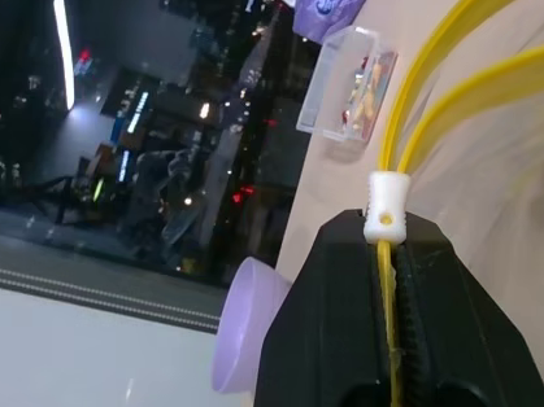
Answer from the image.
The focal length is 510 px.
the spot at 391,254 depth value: 79 millimeters
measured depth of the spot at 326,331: 64 millimeters
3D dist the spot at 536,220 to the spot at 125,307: 704 millimeters
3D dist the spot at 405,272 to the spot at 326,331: 16 millimeters
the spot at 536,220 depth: 205 millimeters
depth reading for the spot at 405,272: 72 millimeters
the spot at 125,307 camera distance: 808 millimeters
